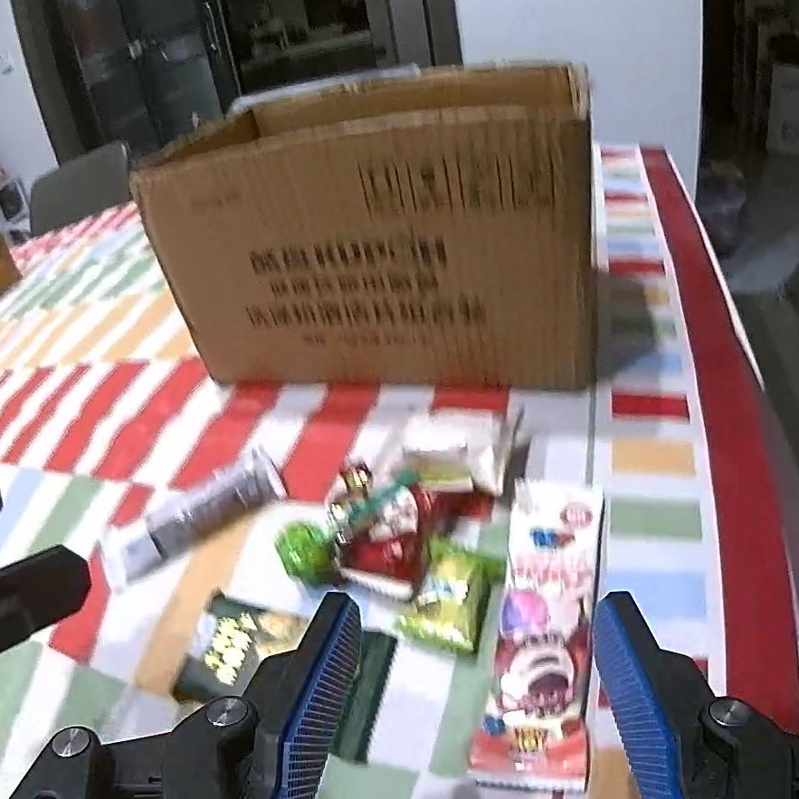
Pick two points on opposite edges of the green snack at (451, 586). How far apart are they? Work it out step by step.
Physical size ≈ 4.0 cm
Edges: (432, 645), (464, 549)
Size in pixels = √((464 - 432)² + (645 - 549)²) = 101 px
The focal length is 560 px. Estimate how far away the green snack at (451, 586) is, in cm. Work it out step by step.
Depth = focal length × physical size / size in pixels = 560 × 4.0 / 101 = 22.2 cm
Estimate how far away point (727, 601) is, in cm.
20.2
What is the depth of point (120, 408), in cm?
33.7
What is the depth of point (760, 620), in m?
0.194
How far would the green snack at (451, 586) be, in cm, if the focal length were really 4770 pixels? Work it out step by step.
Depth = focal length × physical size / size in pixels = 4770 × 4.0 / 101 = 188.9 cm
